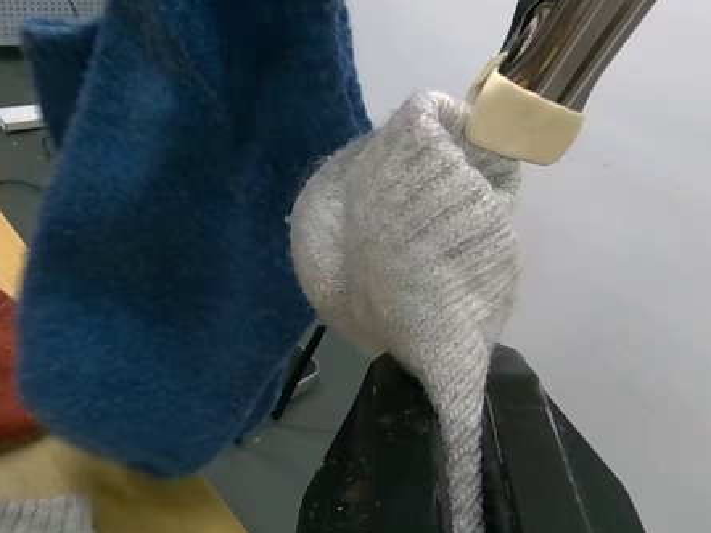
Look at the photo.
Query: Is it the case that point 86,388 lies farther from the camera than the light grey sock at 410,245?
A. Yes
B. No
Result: A
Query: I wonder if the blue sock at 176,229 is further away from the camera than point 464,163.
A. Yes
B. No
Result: A
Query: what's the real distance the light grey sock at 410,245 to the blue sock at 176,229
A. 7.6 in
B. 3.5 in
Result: B
